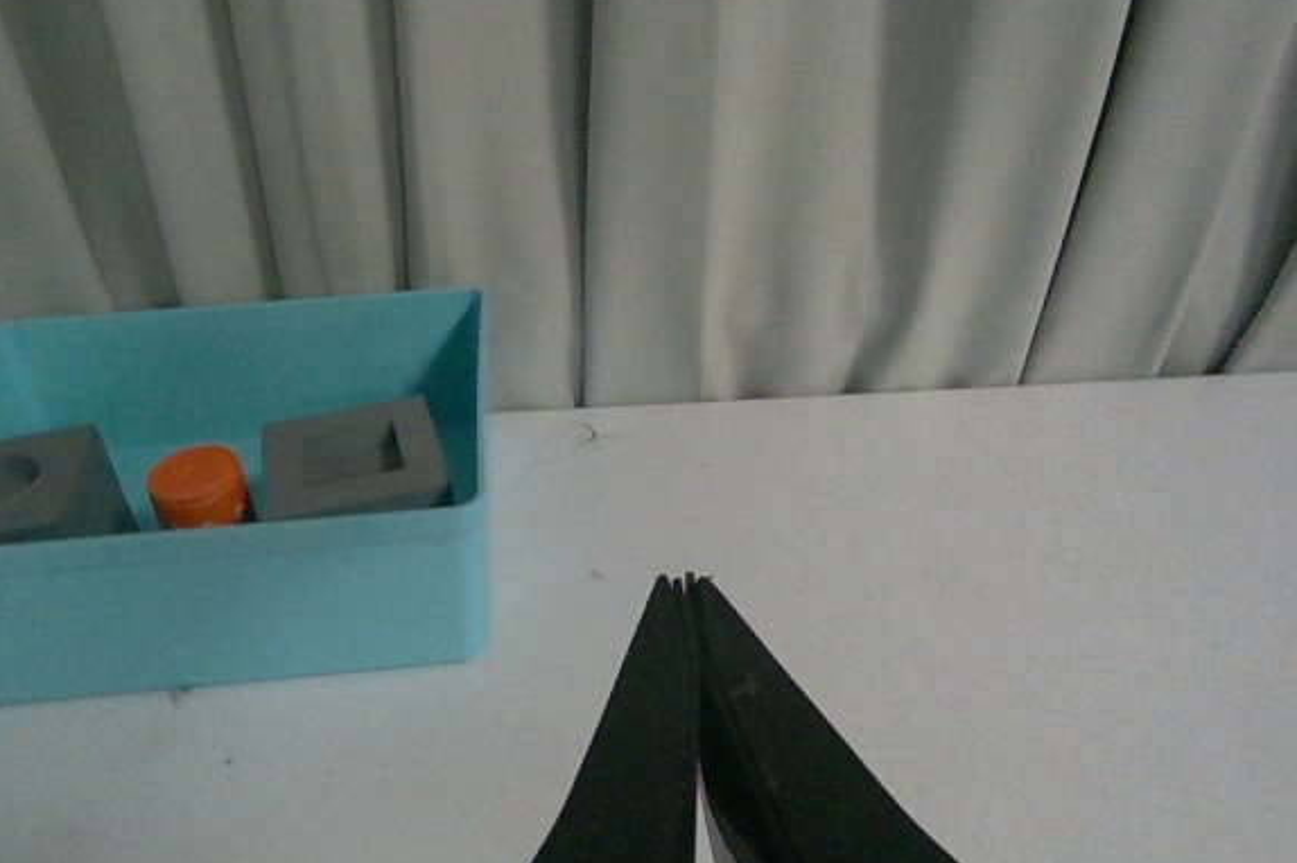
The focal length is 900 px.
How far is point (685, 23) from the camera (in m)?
0.492
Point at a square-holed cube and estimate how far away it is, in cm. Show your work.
Pixel: (360, 457)
Opposite edges: (263, 465), (441, 449)
Apparent size = √((441 - 263)² + (465 - 449)²) = 179 px
Real size ≈ 9.1 cm
Depth = focal length · real size / apparent size = 900 · 9.1 / 179 = 45.8 cm
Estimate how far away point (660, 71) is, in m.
0.505
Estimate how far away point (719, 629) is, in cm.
8.8
